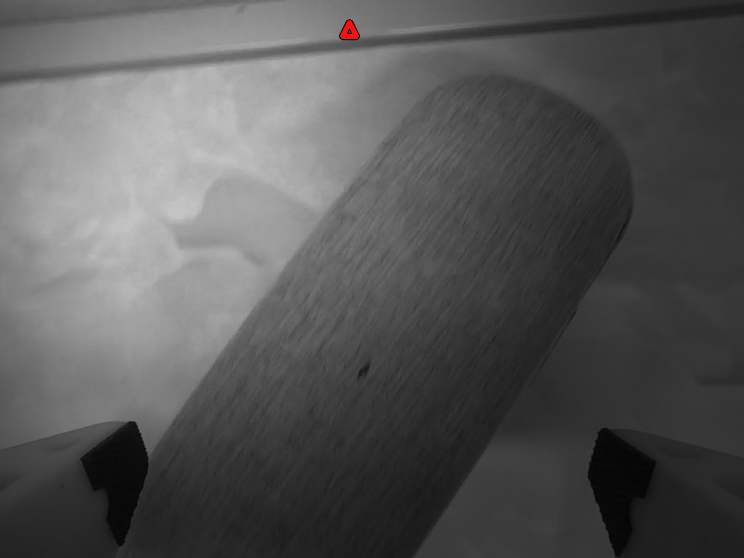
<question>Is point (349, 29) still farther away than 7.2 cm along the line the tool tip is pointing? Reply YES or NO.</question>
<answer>YES.</answer>
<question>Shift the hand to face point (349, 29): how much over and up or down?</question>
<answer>Left 0.7 cm, up 8.1 cm.</answer>
